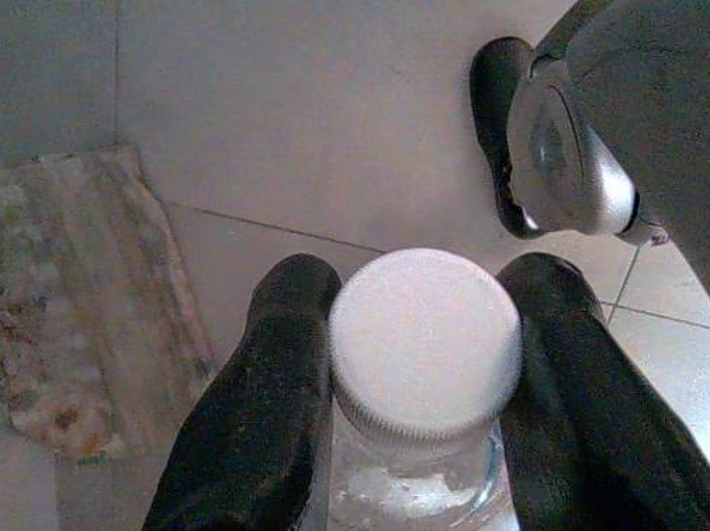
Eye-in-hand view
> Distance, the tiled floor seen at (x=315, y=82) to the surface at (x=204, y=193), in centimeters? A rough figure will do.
Around 17 centimeters.
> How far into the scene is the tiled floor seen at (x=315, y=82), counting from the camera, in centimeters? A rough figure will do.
Somewhere near 56 centimeters.
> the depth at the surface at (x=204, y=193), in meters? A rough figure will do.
Approximately 0.62 meters.
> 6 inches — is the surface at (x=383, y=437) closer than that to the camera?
yes
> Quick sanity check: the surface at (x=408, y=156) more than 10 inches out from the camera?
yes
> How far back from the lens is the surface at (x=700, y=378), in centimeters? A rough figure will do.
Roughly 62 centimeters from the viewpoint.
